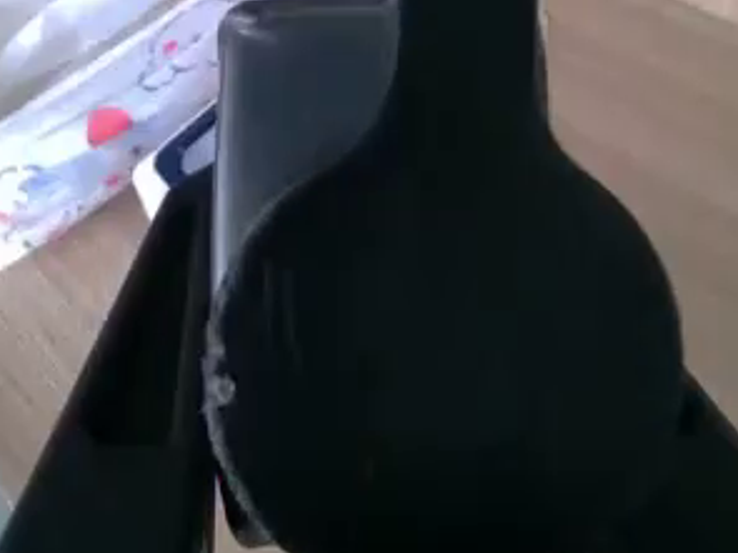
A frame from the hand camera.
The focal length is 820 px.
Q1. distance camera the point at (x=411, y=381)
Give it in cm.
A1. 6.2 cm.

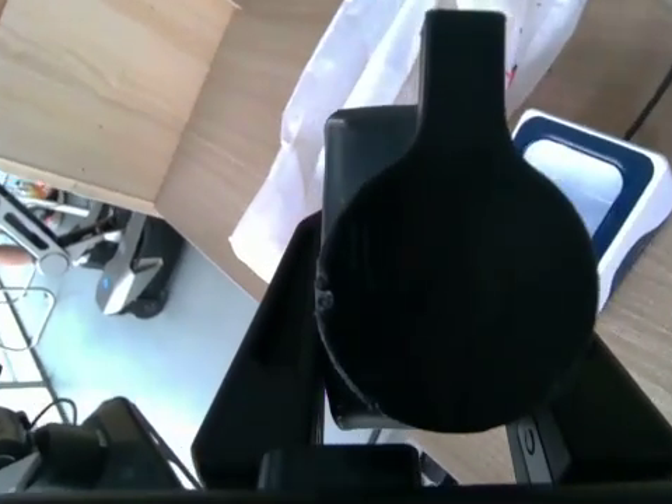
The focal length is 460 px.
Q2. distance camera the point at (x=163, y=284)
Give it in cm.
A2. 198.0 cm.

